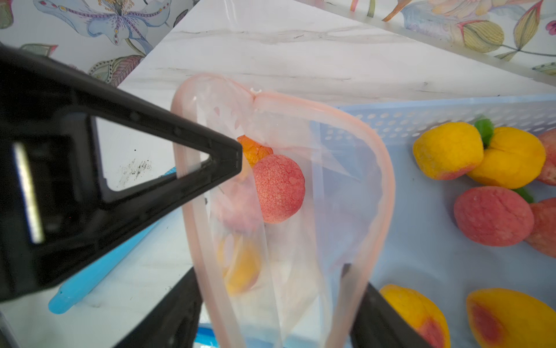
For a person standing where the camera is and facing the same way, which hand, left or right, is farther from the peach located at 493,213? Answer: left
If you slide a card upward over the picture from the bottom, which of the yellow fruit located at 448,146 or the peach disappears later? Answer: the yellow fruit
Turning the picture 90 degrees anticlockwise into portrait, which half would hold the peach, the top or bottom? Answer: top
